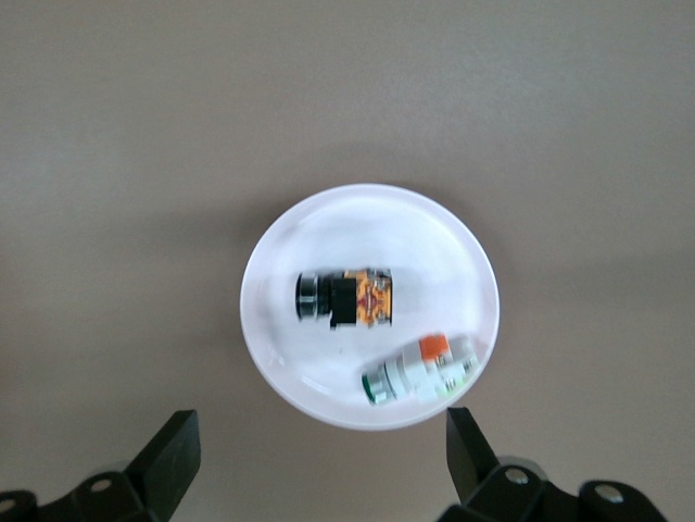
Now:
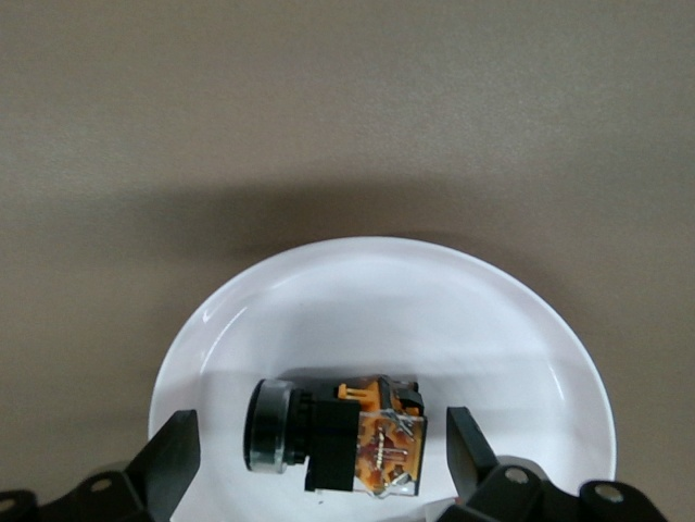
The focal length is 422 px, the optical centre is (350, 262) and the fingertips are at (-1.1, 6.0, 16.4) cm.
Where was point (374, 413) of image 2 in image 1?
[363, 281]
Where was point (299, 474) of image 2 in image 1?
[327, 320]
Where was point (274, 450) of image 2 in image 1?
[312, 309]
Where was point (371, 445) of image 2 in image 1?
[364, 299]
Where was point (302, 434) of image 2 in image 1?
[326, 296]
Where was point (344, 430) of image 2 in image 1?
[349, 291]
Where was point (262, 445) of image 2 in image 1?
[305, 306]
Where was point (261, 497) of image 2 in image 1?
[307, 340]
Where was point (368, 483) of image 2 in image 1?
[364, 320]
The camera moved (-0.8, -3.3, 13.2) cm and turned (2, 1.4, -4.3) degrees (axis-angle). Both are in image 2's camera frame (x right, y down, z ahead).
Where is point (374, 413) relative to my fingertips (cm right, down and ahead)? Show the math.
Match in image 1: (363, 281)
Lens distortion: small
Corrected for the turn = (363, 281) rotated by (-2, -1.4, 4.3) degrees = (351, 296)
Disparity in y = 296 - 413 = -117 px
Pixels from centre = 296 - 262 = 34 px
Depth = (focal length * move down - pixels from centre * move ahead) / disparity = (422 * (-3.3) - 34 * 13.2) / (-117) = (-1392.6 - 448.8) / (-117) = -1841.4 / (-117) = 15.7 cm
Right of the camera = (x - centre x) * depth / focal length = (374 - 350) * 15.7 / 422 = 0.9 cm
Down from the camera = (y - centre y) * depth / focal length = (413 - 262) * 15.7 / 422 = 5.6 cm
From the fingertips = (right, down, depth) - fingertips = (0.9, 5.6, 15.7) - (-1.1, 6.0, 16.4) = (2.0, -0.4, -0.7) cm
Between the fingers? yes
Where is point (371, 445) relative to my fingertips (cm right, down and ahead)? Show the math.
Match in image 1: (364, 299)
Lens distortion: small
Corrected for the turn = (364, 299) rotated by (-2, -1.4, 4.3) degrees = (350, 314)
Disparity in y = 314 - 445 = -131 px
Pixels from centre = 314 - 262 = 52 px
Depth = (focal length * move down - pixels from centre * move ahead) / disparity = (422 * (-3.3) - 52 * 13.2) / (-131) = (-1392.6 - 686.4) / (-131) = -2079 / (-131) = 15.9 cm
Right of the camera = (x - centre x) * depth / focal length = (371 - 350) * 15.9 / 422 = 0.8 cm
Down from the camera = (y - centre y) * depth / focal length = (445 - 262) * 15.9 / 422 = 6.9 cm
From the fingertips = (right, down, depth) - fingertips = (0.8, 6.9, 15.9) - (-1.1, 6.0, 16.4) = (1.9, 0.9, -0.5) cm
Between the fingers? yes
